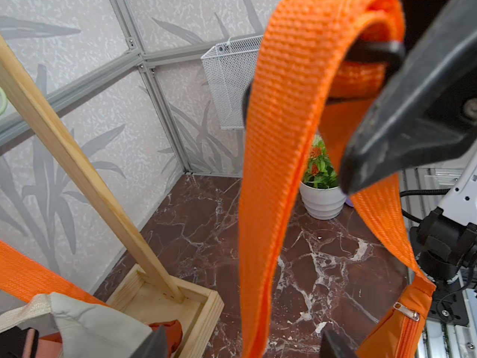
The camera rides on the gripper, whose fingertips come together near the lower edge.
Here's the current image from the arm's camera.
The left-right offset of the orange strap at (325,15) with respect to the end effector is 1.6cm right.
